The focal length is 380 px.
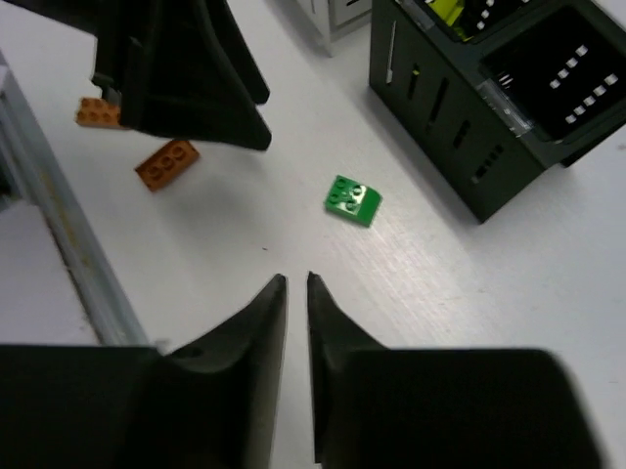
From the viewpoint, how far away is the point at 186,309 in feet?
1.22

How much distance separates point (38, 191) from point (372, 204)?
0.37 metres

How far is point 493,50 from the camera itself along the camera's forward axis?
0.26 m

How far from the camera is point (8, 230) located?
0.41 m

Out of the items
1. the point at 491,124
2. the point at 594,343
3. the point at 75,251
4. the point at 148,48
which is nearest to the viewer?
the point at 148,48

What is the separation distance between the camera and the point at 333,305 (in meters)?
0.11

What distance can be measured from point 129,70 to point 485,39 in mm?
229

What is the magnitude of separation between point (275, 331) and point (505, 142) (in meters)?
0.22

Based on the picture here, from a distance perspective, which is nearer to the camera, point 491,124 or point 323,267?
point 491,124

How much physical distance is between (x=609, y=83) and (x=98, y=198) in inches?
18.38

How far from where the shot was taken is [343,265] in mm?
365

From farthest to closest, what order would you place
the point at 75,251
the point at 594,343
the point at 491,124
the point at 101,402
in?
1. the point at 75,251
2. the point at 594,343
3. the point at 491,124
4. the point at 101,402

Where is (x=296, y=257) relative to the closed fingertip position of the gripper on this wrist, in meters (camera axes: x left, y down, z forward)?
(0.010, 0.000, 0.222)

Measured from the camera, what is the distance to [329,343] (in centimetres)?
8.2

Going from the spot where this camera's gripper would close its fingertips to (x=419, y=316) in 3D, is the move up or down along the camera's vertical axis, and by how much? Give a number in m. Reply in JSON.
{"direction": "down", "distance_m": 0.052}

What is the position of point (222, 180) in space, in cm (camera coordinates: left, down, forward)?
(9.5, -6.2, 39.9)

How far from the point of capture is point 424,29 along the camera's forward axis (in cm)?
26.9

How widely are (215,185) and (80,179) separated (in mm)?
155

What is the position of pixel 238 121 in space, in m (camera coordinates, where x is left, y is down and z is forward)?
(0.045, -0.071, 0.230)

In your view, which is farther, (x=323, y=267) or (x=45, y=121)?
(x=45, y=121)

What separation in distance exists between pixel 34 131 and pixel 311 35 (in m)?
0.34

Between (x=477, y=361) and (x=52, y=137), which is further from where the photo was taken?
(x=52, y=137)

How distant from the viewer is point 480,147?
0.940ft

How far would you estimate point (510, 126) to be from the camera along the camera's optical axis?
24.4cm

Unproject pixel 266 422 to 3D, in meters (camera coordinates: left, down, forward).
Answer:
(0.012, 0.047, 0.098)

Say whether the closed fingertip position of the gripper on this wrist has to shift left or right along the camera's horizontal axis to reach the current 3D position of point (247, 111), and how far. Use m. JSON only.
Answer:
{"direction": "left", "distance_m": 0.033}

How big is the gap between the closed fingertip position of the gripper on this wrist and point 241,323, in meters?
0.06
